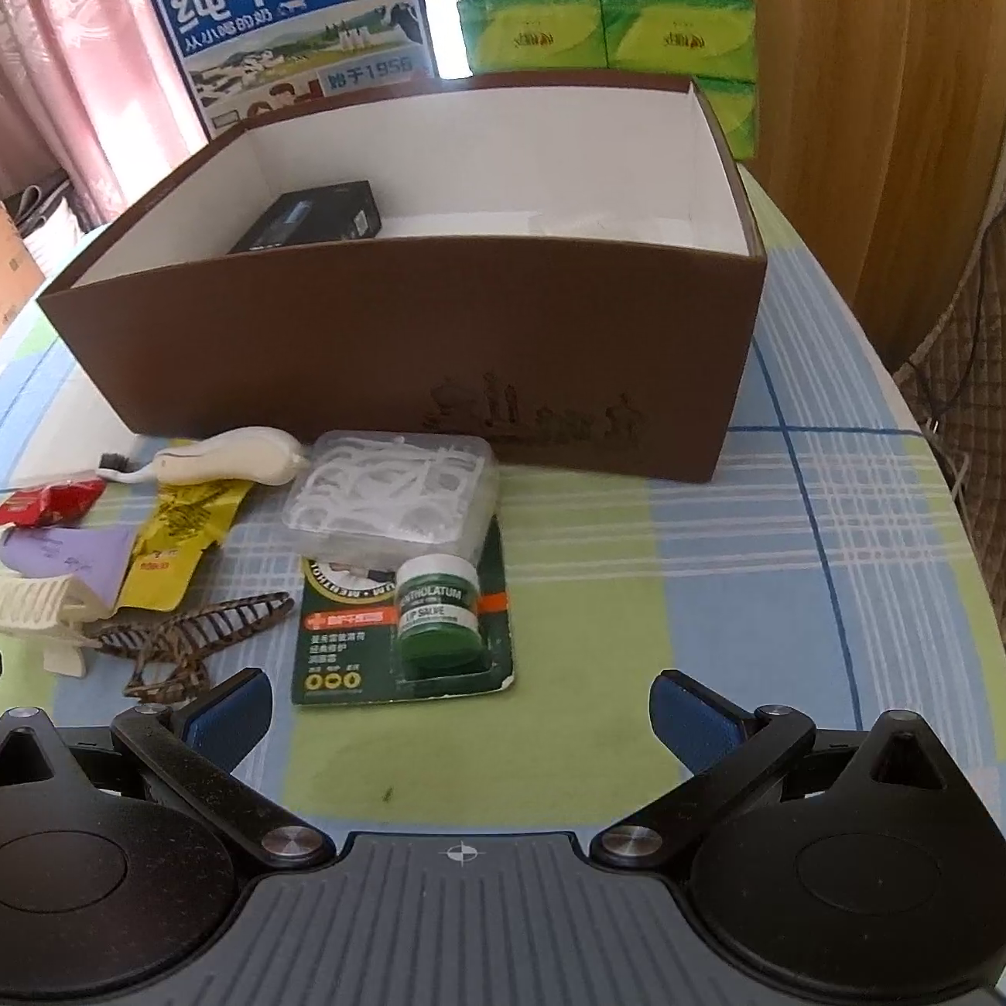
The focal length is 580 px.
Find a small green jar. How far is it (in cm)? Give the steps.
Location: (440, 620)
Edge pixels: (429, 555), (444, 675)
Apparent size = √((444 − 429)² + (675 − 555)²) = 121 px
True size ≈ 4.5 cm
Depth = focal length × true size / apparent size = 580 × 4.5 / 121 = 21.6 cm
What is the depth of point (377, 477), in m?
0.242
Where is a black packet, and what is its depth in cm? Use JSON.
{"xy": [316, 217], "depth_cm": 34.9}
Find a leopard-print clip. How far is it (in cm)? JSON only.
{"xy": [191, 634], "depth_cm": 23.8}
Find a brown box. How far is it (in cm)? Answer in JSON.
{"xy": [386, 349], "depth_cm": 21.8}
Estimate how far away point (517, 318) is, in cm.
19.0
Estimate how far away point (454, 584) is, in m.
0.208
